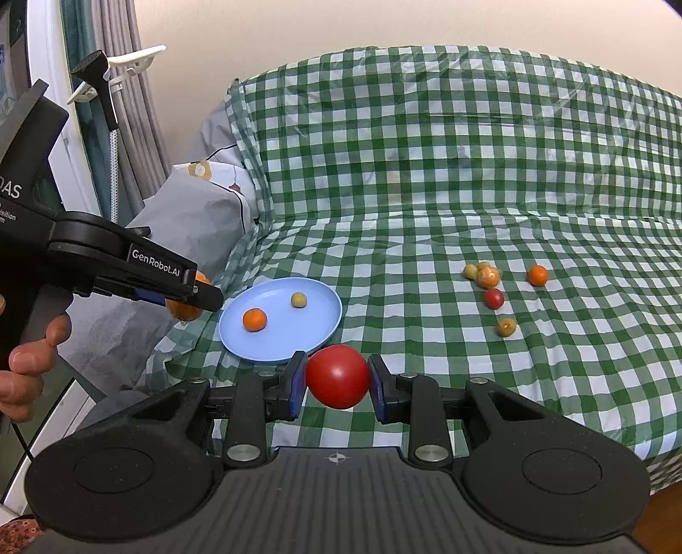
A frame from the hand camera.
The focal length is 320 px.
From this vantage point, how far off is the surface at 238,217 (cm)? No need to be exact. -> about 70 cm
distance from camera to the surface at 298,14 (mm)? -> about 677 mm
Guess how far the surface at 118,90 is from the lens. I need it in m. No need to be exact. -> about 0.63 m
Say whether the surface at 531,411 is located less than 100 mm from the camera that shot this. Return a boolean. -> true
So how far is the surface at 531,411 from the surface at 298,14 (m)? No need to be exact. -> about 1.04 m
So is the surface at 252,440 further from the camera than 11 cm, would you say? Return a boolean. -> false
